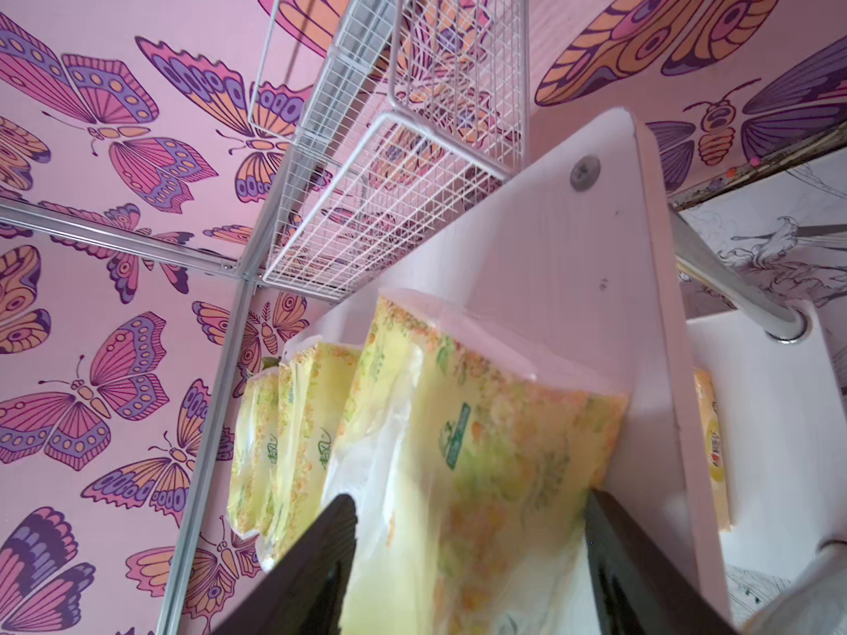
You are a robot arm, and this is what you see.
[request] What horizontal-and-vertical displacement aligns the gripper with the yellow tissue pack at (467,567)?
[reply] Just 0.1 centimetres left and 0.4 centimetres down.
